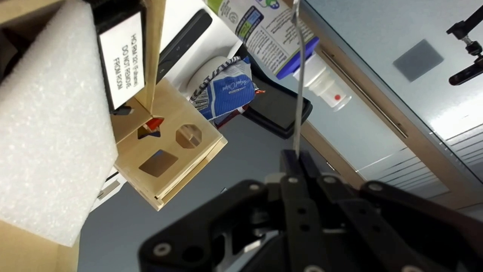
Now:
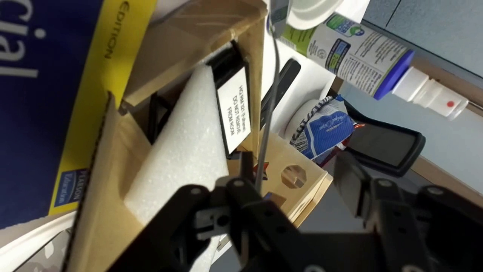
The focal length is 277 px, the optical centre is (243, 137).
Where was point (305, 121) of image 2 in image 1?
[209, 78]
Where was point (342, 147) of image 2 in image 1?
[242, 110]
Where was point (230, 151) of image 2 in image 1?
[116, 106]
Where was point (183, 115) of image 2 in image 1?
[39, 68]
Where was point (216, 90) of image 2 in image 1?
[98, 35]
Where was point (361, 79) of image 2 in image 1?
[267, 56]
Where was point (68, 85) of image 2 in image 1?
out of view
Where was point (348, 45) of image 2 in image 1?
[261, 16]
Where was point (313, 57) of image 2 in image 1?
[224, 19]
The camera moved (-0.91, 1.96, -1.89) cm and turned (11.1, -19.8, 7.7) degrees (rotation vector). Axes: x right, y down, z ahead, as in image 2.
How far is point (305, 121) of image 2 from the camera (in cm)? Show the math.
In image 1: (209, 78)
Lens distortion: small
Without the rotation = (209, 78) rotated by (-11.1, 19.8, -7.7) degrees = (302, 131)
Shift in y = 131 − 121 = 10 px
Pixels from centre = 131 − 137 = -6 px
Depth = (focal length × move down − pixels from centre × move ahead) / shift = (277 × 1.96 − (-6) × (-1.89)) / 10 = (542.92 − 11.34) / 10 = 531.58 / 10 = 53.2 cm
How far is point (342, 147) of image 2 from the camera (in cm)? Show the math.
In image 1: (242, 110)
Lens distortion: small
Without the rotation = (242, 110) rotated by (-11.1, 19.8, -7.7) degrees = (341, 158)
Shift in y = 158 − 147 = 11 px
Pixels from centre = 158 − 137 = 21 px
Depth = (focal length × move down − pixels from centre × move ahead) / shift = (277 × 1.96 − 21 × (-1.89)) / 11 = (542.92 − (-39.69)) / 11 = 582.61 / 11 = 53.0 cm
